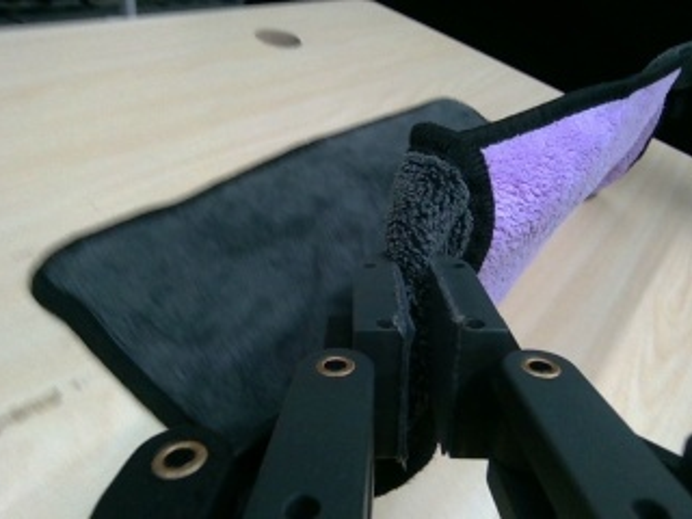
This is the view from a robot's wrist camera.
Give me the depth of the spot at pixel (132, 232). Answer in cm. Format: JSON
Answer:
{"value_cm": 25.7}
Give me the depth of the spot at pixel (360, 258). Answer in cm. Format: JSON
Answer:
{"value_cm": 27.2}
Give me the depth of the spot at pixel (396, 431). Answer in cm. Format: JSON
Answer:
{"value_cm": 8.2}
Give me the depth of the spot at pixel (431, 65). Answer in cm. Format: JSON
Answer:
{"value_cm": 53.6}
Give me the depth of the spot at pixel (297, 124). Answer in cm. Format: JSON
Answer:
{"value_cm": 37.8}
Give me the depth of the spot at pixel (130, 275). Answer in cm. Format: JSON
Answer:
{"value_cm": 23.6}
